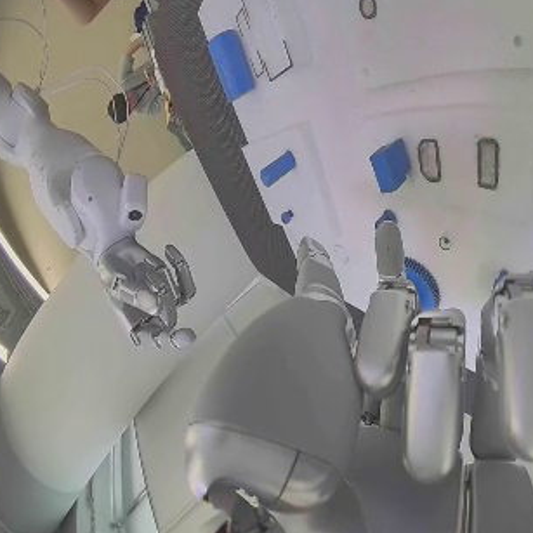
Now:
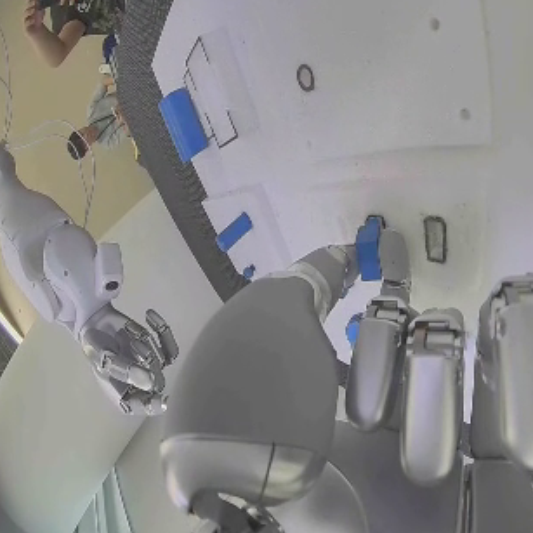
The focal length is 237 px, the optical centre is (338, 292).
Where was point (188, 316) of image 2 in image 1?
[212, 283]
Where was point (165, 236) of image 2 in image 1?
[194, 203]
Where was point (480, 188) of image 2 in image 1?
[531, 112]
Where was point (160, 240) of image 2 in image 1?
[189, 206]
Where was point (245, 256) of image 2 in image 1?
[284, 197]
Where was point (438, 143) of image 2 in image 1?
[493, 66]
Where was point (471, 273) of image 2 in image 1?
[521, 201]
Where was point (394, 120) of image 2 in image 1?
[452, 45]
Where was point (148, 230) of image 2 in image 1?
[177, 195]
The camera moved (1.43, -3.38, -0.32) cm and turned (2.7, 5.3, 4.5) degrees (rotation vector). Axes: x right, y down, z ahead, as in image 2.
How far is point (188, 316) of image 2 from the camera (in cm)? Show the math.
Match in image 1: (212, 283)
Lens distortion: too large to triangulate
Depth ~ 126.2 cm
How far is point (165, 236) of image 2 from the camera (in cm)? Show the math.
Match in image 1: (194, 203)
Lens distortion: too large to triangulate
Depth ~ 106.5 cm
